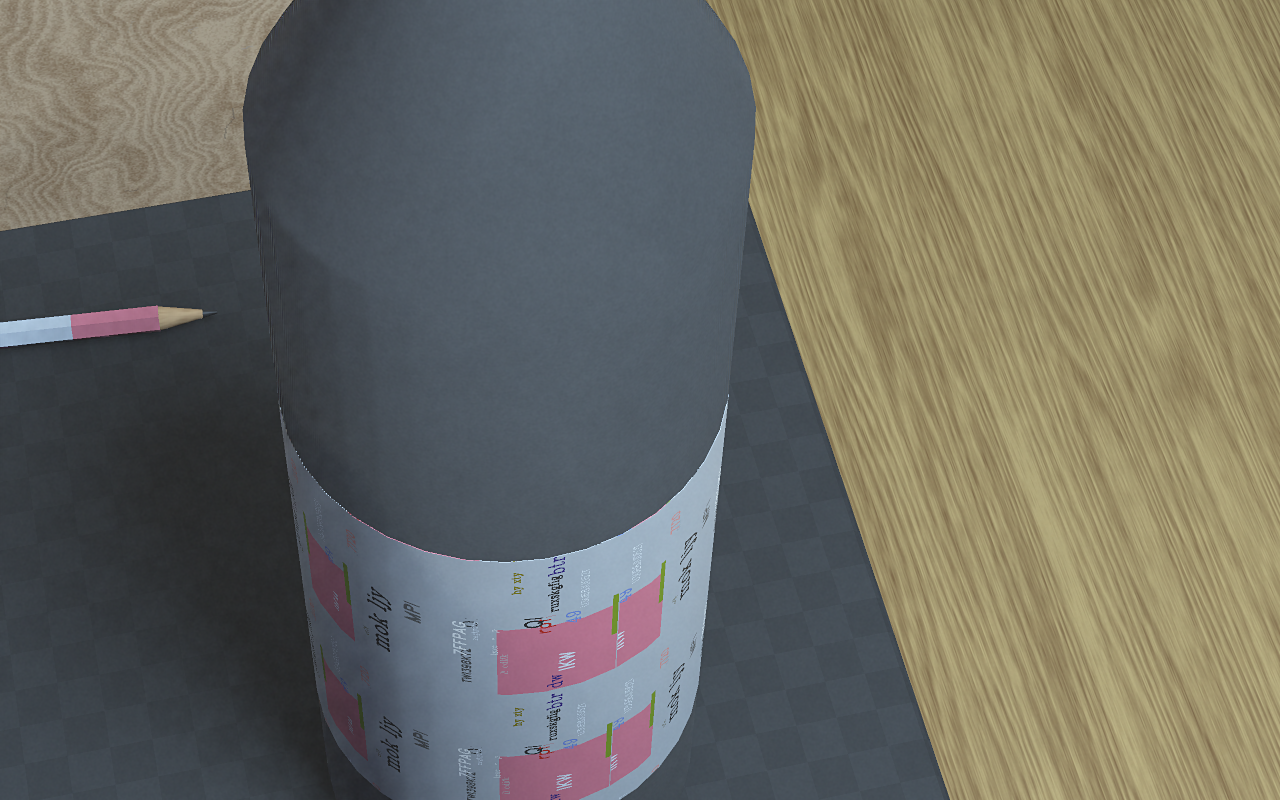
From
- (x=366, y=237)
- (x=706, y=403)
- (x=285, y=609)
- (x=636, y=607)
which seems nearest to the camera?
(x=366, y=237)

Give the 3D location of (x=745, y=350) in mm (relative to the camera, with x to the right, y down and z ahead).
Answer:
(28, -13, 729)

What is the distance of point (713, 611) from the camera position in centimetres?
68.3

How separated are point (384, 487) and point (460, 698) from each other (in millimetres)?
73

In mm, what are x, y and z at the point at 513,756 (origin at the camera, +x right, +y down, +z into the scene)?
(-26, 75, 573)

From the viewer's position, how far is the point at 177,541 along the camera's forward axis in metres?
0.689

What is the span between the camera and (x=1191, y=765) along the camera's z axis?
1443 millimetres

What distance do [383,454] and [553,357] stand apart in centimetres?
4.7

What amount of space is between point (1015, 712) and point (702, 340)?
1009 mm

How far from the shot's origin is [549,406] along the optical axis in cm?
46.8

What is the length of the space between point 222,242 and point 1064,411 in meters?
0.902

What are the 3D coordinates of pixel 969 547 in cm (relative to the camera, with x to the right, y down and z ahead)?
(18.3, 8.2, 151.5)

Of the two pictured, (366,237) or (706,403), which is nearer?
(366,237)

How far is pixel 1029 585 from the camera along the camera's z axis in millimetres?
1503

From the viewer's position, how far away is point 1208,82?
67.56 inches

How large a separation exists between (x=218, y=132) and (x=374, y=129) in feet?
2.580

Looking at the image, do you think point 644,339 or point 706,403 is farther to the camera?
point 706,403

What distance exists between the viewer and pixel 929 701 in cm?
146.0

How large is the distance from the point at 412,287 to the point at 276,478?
266 mm

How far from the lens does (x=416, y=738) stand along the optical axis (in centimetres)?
57.4

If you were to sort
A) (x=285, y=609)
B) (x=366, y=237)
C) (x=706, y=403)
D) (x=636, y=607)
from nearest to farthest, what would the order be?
(x=366, y=237), (x=706, y=403), (x=636, y=607), (x=285, y=609)

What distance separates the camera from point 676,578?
546 millimetres

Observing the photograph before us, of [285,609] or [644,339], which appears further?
[285,609]
